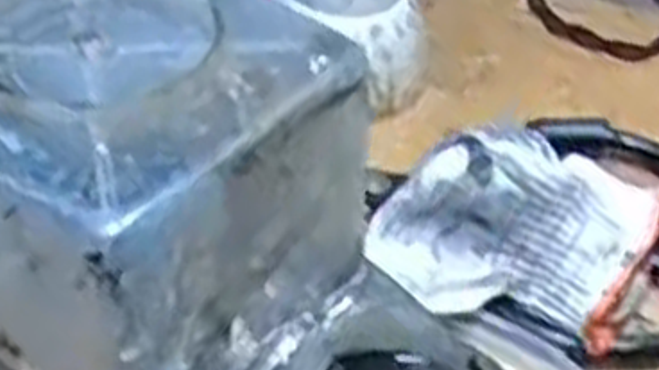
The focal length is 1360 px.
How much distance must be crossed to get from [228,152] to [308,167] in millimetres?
37

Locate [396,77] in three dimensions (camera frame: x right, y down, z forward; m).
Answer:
(0.024, -0.039, 0.492)

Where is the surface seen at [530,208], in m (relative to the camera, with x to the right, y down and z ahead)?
(0.059, 0.007, 0.398)

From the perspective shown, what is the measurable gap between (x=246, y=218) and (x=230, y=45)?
4.5cm

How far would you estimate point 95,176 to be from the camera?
0.989 feet

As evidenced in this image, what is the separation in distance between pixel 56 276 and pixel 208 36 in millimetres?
74

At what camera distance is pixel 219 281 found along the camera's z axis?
0.330 meters

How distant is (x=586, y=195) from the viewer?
15.93 inches

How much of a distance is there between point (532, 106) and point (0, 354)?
23.7 cm

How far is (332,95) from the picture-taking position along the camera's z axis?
33.4 centimetres

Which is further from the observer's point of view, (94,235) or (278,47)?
(278,47)

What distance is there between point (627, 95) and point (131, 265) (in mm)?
274

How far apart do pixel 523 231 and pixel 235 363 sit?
0.337 feet

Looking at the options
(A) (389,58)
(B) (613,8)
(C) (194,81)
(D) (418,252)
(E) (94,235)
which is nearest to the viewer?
(E) (94,235)

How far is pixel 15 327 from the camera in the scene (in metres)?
0.335

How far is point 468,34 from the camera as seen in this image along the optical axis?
547 mm

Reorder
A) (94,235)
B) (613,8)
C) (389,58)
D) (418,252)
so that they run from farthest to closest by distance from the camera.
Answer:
(613,8)
(389,58)
(418,252)
(94,235)

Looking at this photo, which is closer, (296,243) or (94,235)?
(94,235)

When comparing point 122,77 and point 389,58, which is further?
point 389,58

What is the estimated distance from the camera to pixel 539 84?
0.518 metres

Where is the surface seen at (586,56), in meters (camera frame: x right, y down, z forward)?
(0.102, -0.051, 0.539)

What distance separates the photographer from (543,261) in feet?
1.334

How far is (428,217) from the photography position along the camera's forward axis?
0.404 m
